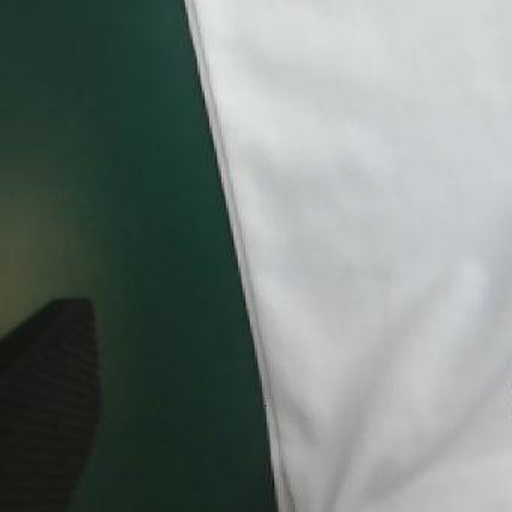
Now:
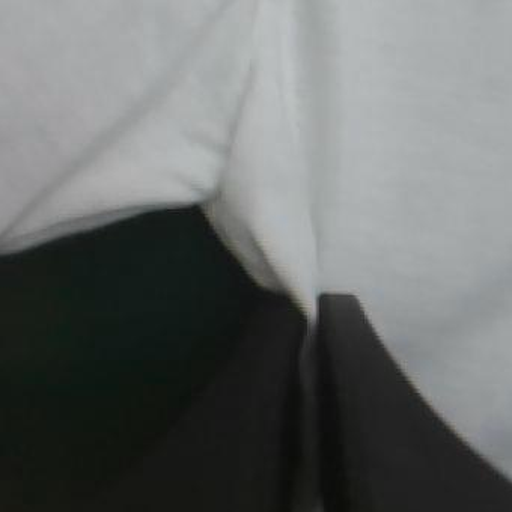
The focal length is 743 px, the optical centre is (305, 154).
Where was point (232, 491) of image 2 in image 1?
on the gripper
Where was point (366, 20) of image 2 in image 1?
out of view
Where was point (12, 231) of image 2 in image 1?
out of view
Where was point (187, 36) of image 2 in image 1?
out of view
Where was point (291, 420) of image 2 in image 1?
on the gripper
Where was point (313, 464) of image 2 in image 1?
on the gripper
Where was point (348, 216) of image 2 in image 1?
out of view
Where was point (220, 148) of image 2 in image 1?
out of view
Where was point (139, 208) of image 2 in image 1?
out of view
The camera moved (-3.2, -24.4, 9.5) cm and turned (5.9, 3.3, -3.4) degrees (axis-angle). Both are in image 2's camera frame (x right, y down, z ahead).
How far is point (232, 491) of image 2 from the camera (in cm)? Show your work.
In image 1: it moves with the camera, so can't triangulate
Depth by eye ≈ 6.7 cm
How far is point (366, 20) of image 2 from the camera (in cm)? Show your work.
In image 1: out of view, so can't triangulate
Depth by eye ≈ 13.5 cm
